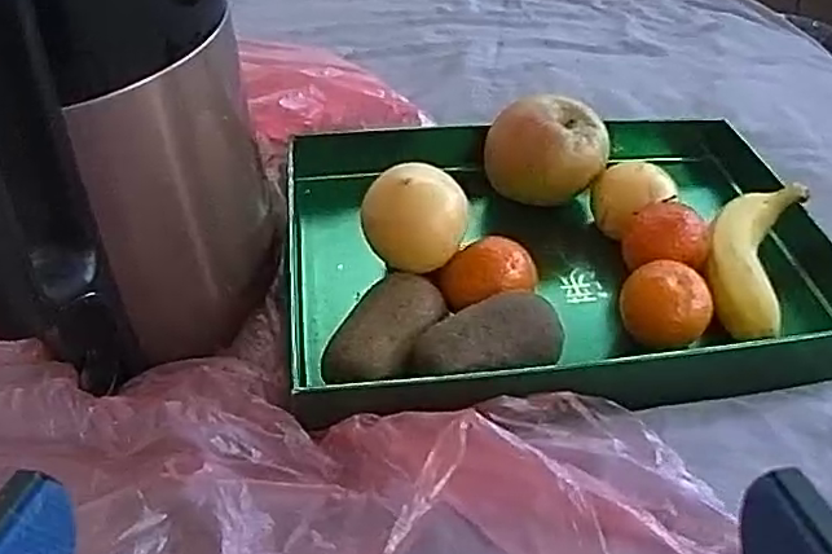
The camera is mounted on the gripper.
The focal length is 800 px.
Before I do anything, I need to know how wide the large red-yellow apple is. In mm, please. Answer in JSON.
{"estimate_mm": 74}
Depth-wise, which is further back, the upright black-and-copper kettle or the yellow banana? Answer in JSON.
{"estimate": "yellow banana"}
In the actual world, the upright black-and-copper kettle located at (96,127) is how far from the pale orange located at (412,216), in mm? Answer in JSON.
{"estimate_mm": 149}
The yellow banana located at (743,253) and the smaller yellowish fruit located at (633,193): distance, in mm? Answer in JSON.
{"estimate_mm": 71}
Can you see whether the green tray or the large red-yellow apple is farther from the camera? Answer in JSON.
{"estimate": "large red-yellow apple"}
Find the real distance, not the image one, between the mandarin located at (493,275) and the green tray located at (815,355). In mm, please. Answer in JSON.
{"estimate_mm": 163}
